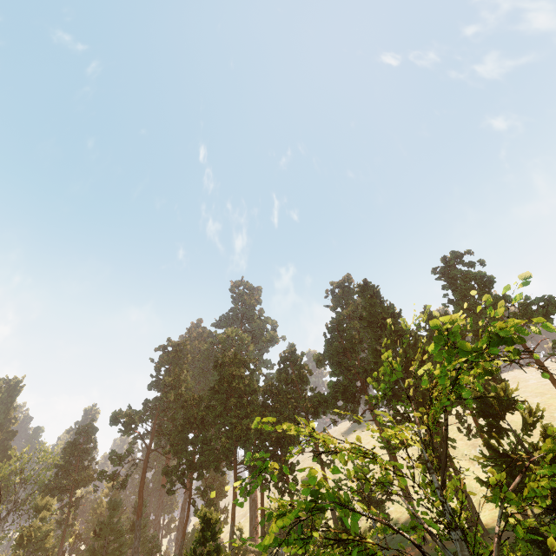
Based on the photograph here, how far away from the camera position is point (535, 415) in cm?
1588

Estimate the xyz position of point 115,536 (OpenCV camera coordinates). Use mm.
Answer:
(-24316, 38582, 41500)

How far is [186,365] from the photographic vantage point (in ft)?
180

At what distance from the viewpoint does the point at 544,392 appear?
61.3 metres

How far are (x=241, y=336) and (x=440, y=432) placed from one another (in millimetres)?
40143

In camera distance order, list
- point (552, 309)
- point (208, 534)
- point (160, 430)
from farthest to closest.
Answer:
point (160, 430) → point (552, 309) → point (208, 534)

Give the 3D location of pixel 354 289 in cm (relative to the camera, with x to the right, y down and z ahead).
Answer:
(1617, 249, 5912)

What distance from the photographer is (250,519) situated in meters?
46.8

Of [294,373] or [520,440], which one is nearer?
[520,440]

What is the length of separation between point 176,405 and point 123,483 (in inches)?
489

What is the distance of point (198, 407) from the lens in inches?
1880

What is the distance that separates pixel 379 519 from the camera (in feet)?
25.8

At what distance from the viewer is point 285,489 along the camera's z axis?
3478 centimetres

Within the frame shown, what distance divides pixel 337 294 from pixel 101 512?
64182 millimetres

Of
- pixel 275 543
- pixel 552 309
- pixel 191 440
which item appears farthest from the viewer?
pixel 191 440

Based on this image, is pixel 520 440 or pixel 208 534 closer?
pixel 520 440

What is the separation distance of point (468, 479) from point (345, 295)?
36.6 m

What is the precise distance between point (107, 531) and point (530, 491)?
5405cm

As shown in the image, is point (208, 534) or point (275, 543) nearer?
point (275, 543)

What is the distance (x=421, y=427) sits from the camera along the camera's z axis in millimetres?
6426

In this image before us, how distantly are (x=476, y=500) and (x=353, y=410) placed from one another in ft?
63.8

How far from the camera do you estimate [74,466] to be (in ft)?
165

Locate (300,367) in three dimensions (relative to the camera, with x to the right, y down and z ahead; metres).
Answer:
(3.88, 15.75, 48.69)
